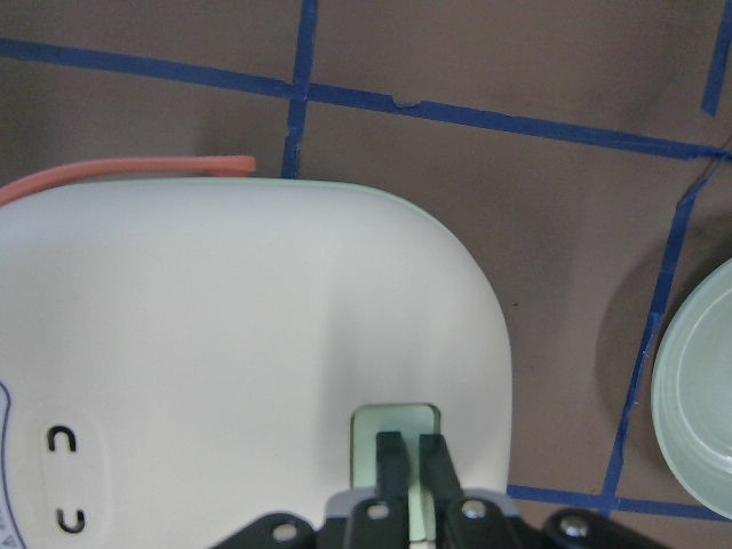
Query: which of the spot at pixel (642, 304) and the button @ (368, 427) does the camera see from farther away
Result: spot at pixel (642, 304)
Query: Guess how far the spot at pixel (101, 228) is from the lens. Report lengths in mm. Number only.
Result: 153
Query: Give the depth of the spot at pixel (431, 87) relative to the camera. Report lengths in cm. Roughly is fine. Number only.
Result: 31
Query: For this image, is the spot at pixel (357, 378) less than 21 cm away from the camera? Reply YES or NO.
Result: YES
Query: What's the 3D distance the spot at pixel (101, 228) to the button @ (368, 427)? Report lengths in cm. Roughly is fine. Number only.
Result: 10
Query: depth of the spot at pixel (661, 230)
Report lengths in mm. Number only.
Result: 329
